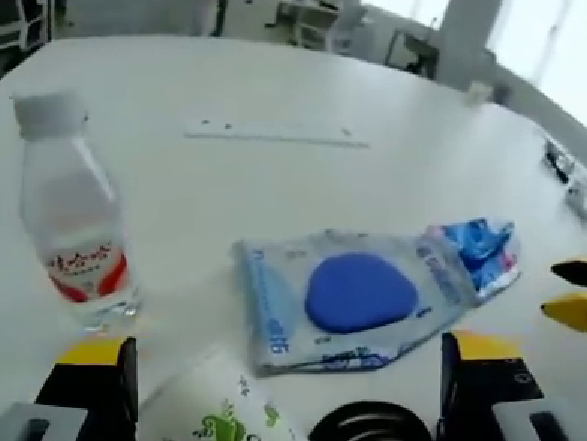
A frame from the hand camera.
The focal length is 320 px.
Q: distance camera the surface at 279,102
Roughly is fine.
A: 54 cm
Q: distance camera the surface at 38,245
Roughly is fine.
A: 11 cm
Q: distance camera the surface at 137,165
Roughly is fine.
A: 33 cm
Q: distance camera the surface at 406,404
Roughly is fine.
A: 21 cm
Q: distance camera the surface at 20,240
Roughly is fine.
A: 22 cm
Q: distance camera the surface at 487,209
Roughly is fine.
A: 46 cm
